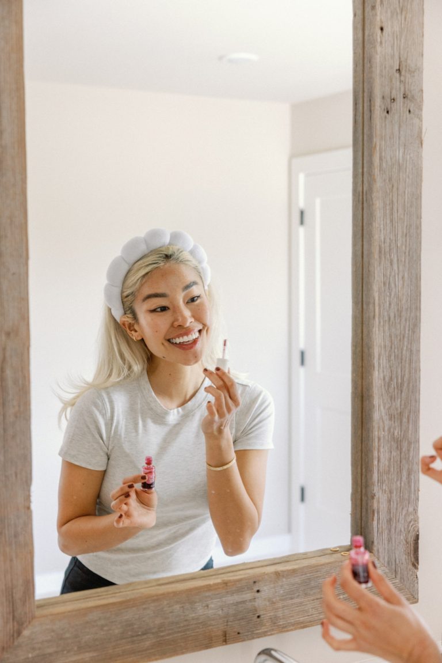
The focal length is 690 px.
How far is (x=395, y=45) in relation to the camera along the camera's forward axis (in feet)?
3.67

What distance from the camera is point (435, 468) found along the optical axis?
3.98ft

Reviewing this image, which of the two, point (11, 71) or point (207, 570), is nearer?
point (11, 71)

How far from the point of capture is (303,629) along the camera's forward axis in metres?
1.10

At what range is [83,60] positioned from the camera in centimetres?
93

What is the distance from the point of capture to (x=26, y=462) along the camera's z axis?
901mm

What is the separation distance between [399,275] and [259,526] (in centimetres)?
47

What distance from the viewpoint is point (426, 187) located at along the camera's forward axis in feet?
3.94

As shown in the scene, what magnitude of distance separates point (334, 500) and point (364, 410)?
16 centimetres

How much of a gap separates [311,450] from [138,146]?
553 mm

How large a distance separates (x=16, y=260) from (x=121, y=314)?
17 centimetres

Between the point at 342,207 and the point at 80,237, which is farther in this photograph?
the point at 342,207

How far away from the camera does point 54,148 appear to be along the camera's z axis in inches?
36.1

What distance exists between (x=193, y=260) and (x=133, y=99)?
0.24 meters

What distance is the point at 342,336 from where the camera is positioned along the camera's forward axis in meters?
1.15

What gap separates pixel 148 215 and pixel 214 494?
425 mm

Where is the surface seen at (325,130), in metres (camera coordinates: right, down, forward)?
(0.17, -0.32, 1.10)

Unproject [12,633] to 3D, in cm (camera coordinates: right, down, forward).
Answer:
(-27, 39, 89)

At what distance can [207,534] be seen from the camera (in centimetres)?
104

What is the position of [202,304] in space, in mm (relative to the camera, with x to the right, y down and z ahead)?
(-28, -40, 1029)
